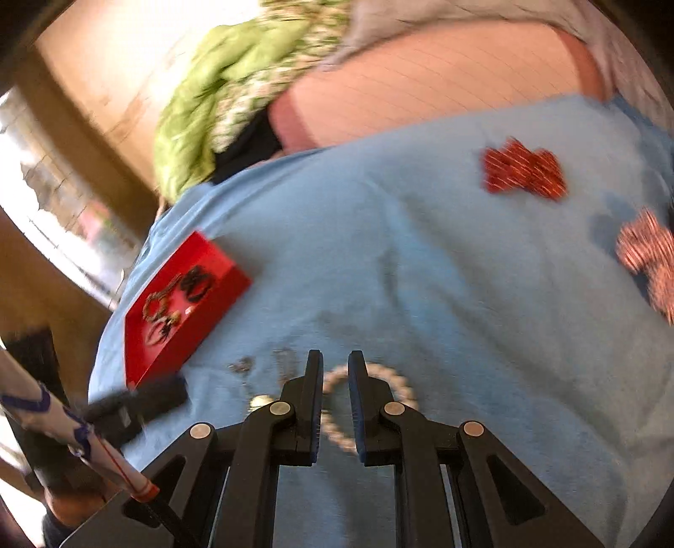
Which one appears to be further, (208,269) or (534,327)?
(208,269)

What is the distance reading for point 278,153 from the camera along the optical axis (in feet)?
1.990

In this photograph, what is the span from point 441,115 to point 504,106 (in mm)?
138

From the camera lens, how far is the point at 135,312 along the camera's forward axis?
406mm

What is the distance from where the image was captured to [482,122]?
30.4cm

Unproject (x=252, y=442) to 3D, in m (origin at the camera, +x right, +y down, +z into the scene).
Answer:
(-0.022, 0.043, 0.061)

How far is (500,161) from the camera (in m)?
0.192

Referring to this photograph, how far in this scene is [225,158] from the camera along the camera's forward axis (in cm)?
61.6

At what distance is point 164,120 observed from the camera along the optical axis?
559mm

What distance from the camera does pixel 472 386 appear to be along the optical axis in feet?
0.434

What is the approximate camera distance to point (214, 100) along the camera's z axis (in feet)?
1.718

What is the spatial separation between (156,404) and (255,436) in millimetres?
119

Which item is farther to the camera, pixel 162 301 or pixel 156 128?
pixel 156 128

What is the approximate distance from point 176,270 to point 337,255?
0.359 meters

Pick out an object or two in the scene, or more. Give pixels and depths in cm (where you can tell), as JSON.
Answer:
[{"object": "tray", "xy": [148, 354], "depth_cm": 33.0}, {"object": "pearl bracelet", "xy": [379, 373]}]

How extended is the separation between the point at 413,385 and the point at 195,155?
765 mm

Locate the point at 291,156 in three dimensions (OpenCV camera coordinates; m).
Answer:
(-0.090, -0.298, 0.515)

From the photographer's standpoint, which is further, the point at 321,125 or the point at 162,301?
the point at 321,125
